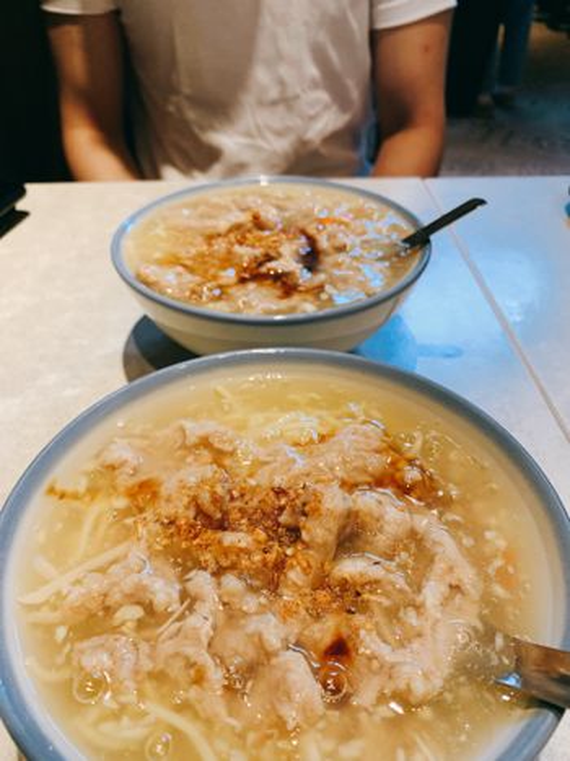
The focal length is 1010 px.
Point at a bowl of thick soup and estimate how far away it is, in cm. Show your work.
Pixel: (267, 263)
Edge pixels: (114, 263), (427, 259)
Size in the image = √((427 − 114)² + (263 − 259)²) = 313 px
Real size ≈ 20.3 cm
Distance = focal length × real size / size in the image = 1010 × 20.3 / 313 = 65.5 cm
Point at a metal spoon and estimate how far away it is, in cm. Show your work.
Pixel: (437, 225)
Edge pixels: (399, 250), (482, 199)
Size in the image = √((482 − 399)² + (250 − 199)²) = 97 px
Real size ≈ 6.3 cm
Distance = focal length × real size / size in the image = 1010 × 6.3 / 97 = 65.6 cm
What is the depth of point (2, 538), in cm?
46.0
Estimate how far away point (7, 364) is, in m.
0.66
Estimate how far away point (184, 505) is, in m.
0.49
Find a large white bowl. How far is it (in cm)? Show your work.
Pixel: (258, 326)
Edge pixels: (124, 281), (401, 300)
Size in the image = √((401 − 124)² + (300 − 281)²) = 278 px
Real size ≈ 16.0 cm
Distance = focal length × real size / size in the image = 1010 × 16.0 / 278 = 58.1 cm
